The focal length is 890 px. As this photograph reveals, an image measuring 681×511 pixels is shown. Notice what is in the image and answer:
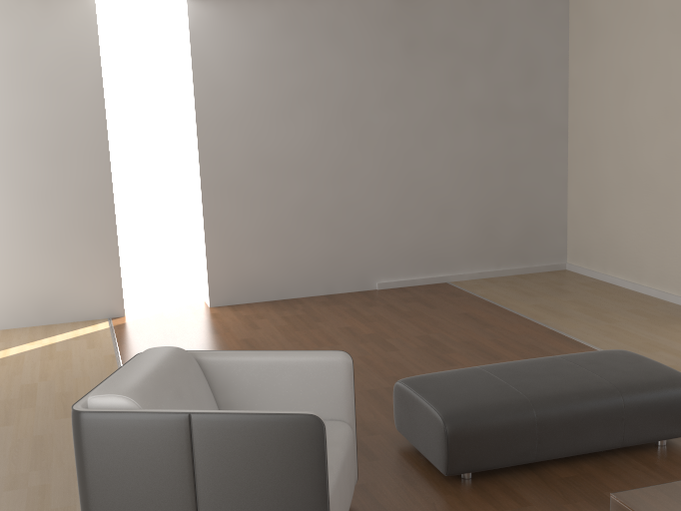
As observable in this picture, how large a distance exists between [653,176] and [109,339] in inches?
173

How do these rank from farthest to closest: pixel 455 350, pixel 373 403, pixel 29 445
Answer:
pixel 455 350, pixel 373 403, pixel 29 445

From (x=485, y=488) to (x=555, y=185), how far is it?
494 cm

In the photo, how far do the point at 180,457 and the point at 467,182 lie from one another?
544cm

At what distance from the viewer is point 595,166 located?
7.82 m

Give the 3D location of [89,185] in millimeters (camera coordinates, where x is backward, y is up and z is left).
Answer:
(-7016, 559, 1998)

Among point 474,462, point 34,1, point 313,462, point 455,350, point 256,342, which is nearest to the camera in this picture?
point 313,462

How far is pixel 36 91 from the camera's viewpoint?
680 cm

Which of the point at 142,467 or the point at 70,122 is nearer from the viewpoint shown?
the point at 142,467

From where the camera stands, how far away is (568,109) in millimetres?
8159

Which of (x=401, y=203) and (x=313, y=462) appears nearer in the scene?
(x=313, y=462)

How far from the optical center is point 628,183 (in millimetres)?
7390

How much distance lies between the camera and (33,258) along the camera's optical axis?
697cm

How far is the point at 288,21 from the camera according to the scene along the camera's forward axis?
23.9 ft

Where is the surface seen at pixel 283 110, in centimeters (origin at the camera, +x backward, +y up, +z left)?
(-739, 121, 48)

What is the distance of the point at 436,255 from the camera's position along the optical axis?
8000 millimetres

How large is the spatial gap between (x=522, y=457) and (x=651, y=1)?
14.6ft

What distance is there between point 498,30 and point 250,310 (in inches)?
129

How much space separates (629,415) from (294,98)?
4310 mm

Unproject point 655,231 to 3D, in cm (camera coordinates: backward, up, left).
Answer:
(-710, 19, -250)

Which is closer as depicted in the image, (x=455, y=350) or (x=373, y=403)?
(x=373, y=403)

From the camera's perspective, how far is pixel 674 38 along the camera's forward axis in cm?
670

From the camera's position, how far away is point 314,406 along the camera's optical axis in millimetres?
3638
